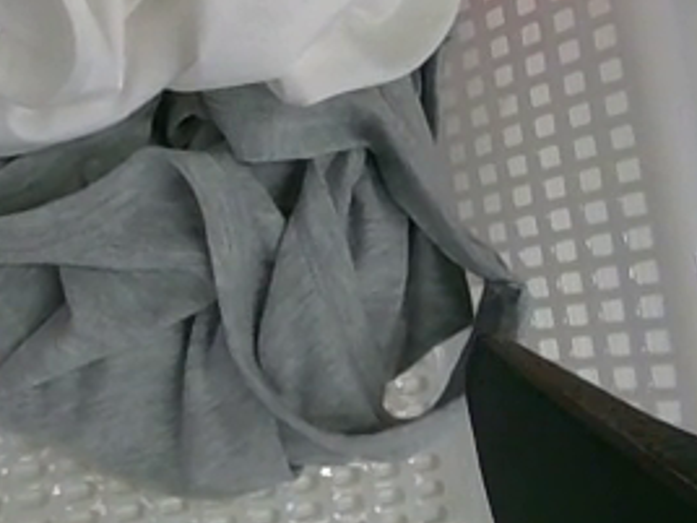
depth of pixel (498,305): 32.5 cm
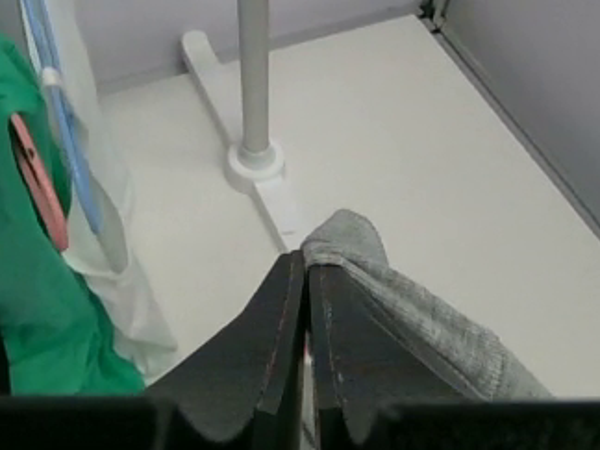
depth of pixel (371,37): 85.2 cm
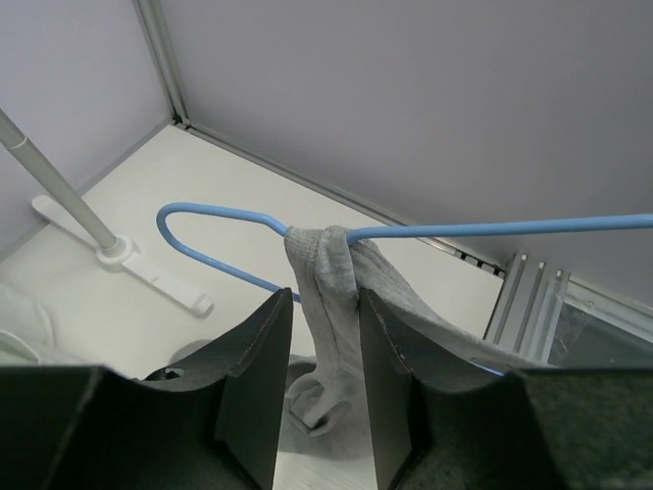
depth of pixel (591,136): 47.6 cm
